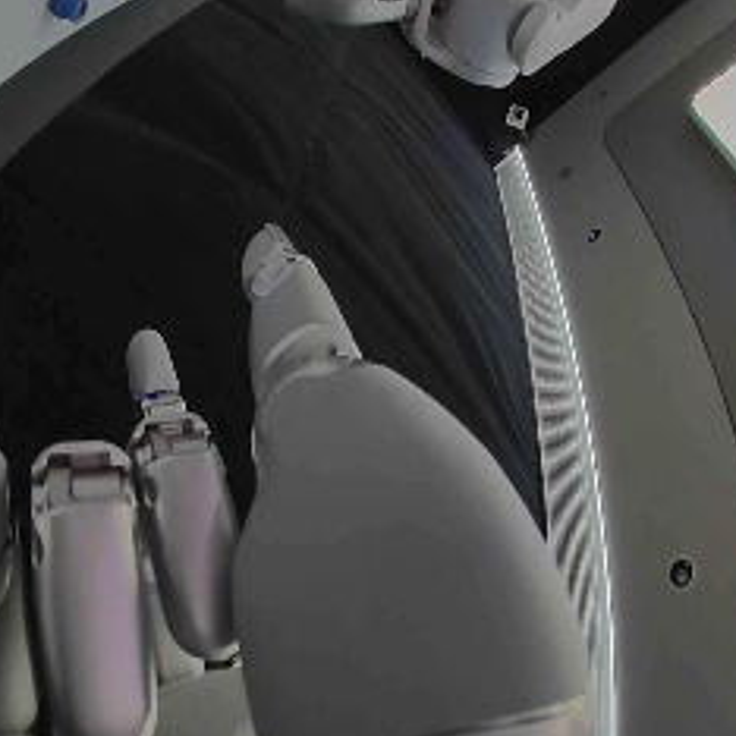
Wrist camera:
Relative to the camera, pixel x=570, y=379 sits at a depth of 1.58 metres.
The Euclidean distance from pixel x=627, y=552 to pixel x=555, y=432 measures 0.46 metres.
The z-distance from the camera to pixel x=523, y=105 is 2.74 metres.
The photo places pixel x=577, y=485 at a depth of 1.33 metres.
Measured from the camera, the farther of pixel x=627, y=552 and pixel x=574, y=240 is pixel x=574, y=240.
